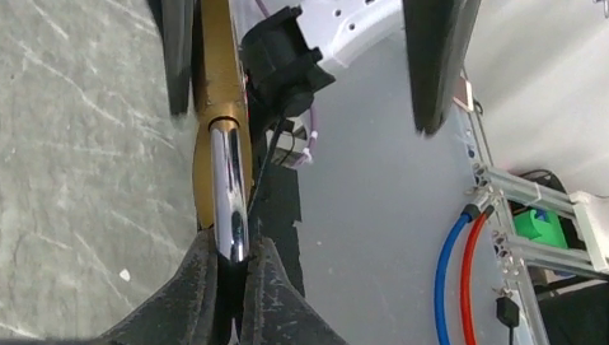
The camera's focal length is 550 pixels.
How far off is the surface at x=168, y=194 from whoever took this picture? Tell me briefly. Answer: The camera is 52.6 centimetres from the surface at x=168, y=194.
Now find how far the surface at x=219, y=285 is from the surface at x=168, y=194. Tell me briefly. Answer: Roughly 44.0 centimetres in a straight line.
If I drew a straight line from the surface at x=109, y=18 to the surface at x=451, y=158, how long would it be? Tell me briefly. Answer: I get 56.3 centimetres.
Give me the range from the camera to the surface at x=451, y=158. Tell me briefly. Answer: Roughly 89.3 centimetres.
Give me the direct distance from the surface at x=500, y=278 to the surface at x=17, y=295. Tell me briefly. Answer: That's roughly 66.6 centimetres.
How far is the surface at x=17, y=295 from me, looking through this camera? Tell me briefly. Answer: The depth is 40.1 centimetres.
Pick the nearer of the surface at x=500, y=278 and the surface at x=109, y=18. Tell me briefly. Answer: That's the surface at x=109, y=18.
